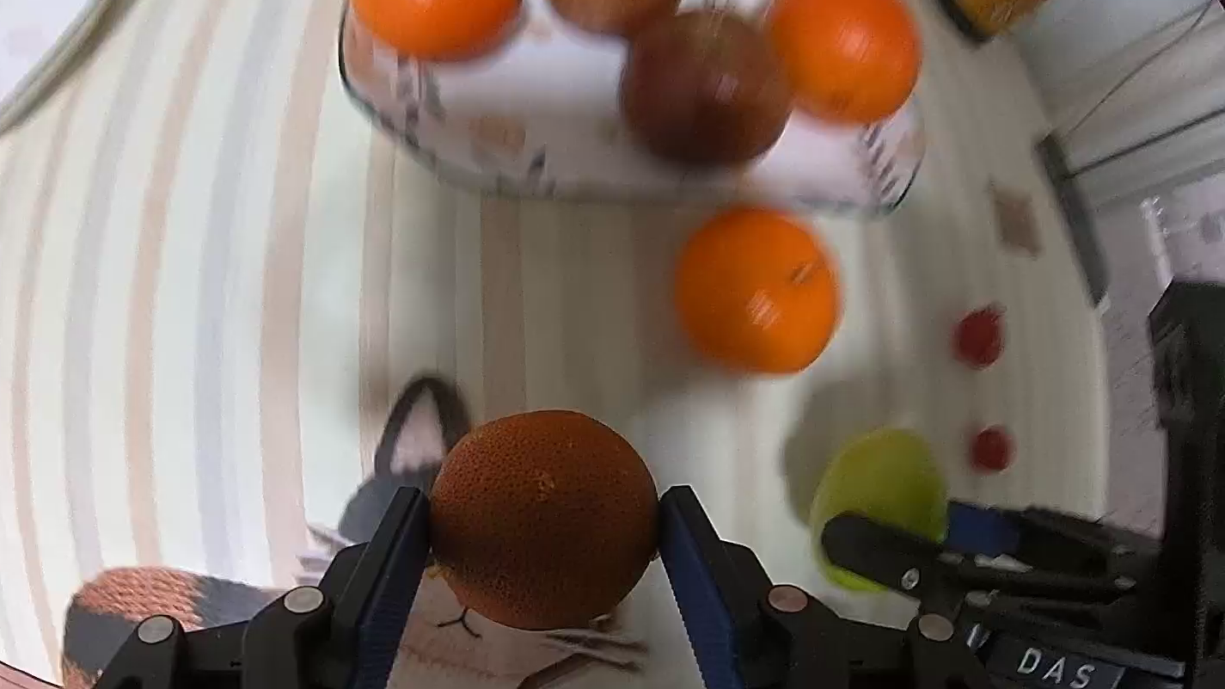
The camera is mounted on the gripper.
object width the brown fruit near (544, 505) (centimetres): 4.7
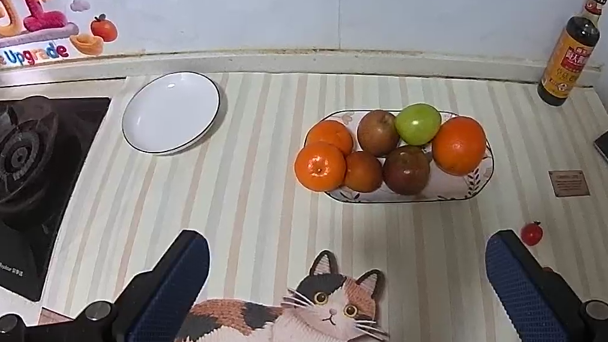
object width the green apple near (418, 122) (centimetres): 6.0
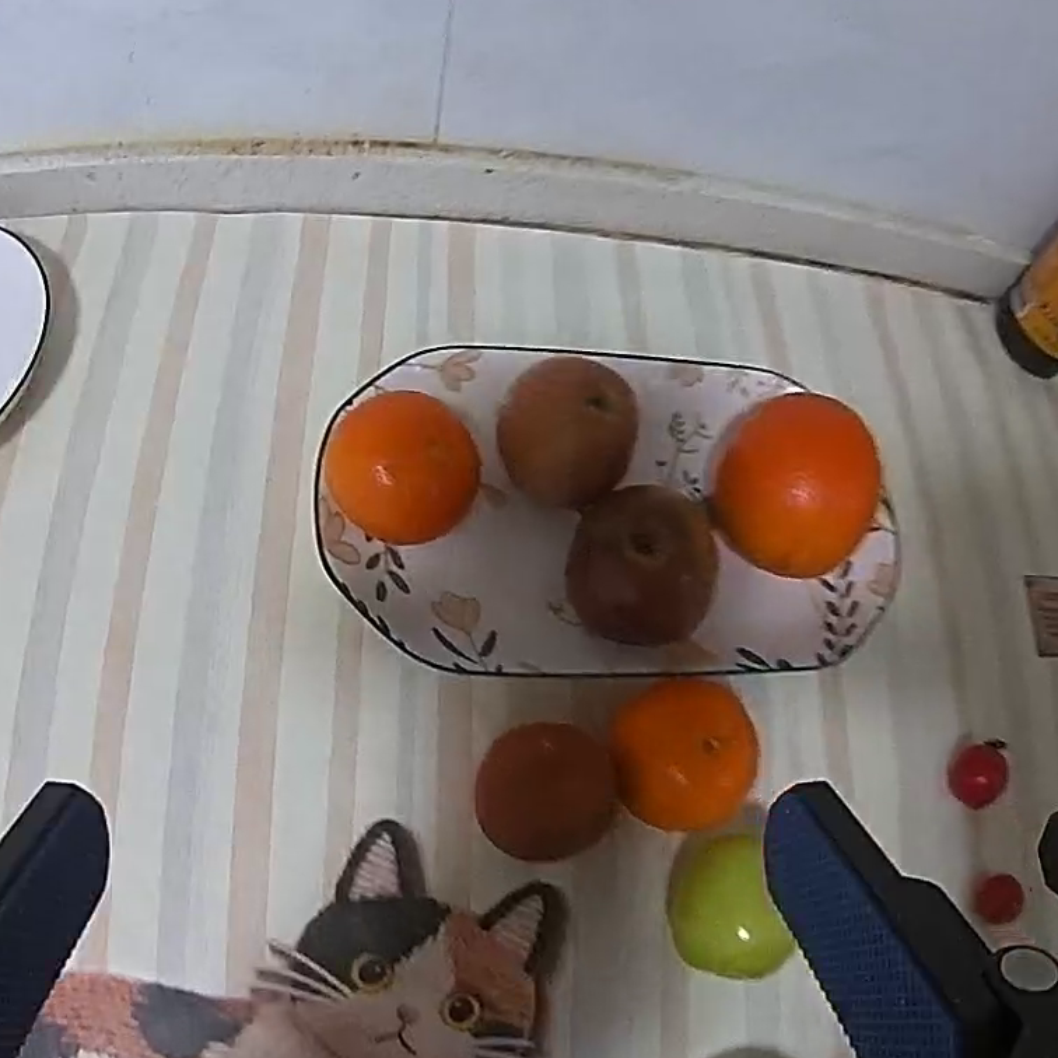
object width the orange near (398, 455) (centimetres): 6.3
